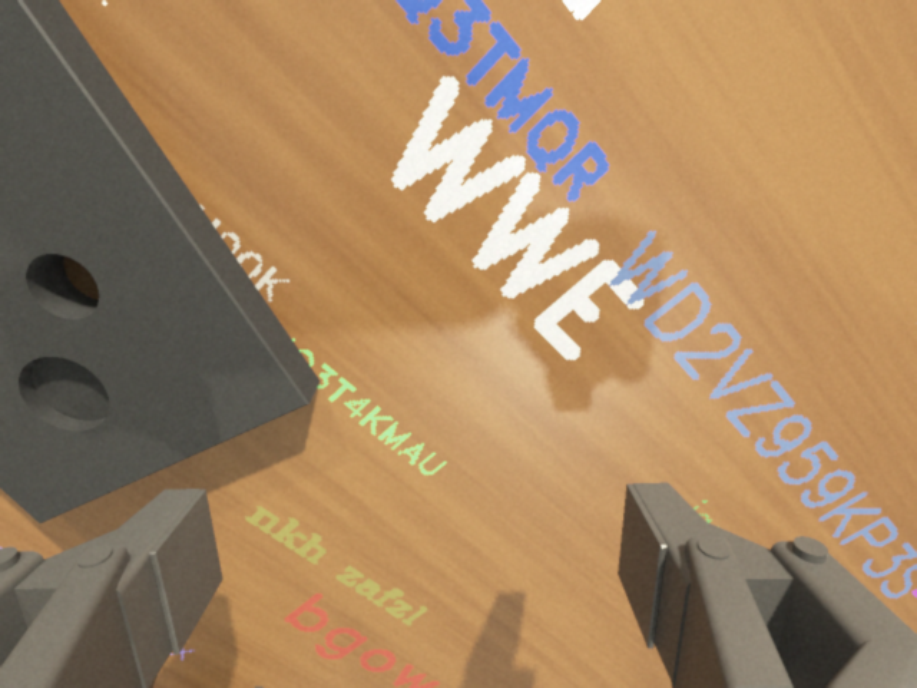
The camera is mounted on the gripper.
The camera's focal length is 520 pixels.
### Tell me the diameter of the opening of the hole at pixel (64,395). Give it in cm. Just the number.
2.0

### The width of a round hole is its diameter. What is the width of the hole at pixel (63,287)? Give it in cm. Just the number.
1.5

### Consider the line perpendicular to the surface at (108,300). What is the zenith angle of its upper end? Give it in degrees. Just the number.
0

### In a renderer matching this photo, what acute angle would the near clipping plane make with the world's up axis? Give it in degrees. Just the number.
65

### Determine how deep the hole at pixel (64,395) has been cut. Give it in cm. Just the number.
0.4

